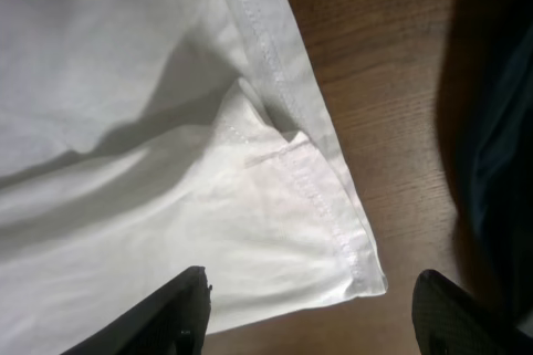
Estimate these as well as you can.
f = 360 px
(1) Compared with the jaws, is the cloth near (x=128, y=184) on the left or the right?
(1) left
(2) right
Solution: 1
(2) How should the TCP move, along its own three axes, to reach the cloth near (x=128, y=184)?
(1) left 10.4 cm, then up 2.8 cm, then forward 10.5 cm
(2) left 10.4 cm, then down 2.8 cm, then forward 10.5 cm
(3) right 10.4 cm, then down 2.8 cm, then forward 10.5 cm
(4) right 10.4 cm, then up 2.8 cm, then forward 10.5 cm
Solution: 2
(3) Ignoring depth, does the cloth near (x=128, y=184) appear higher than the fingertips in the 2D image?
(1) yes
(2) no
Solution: 1
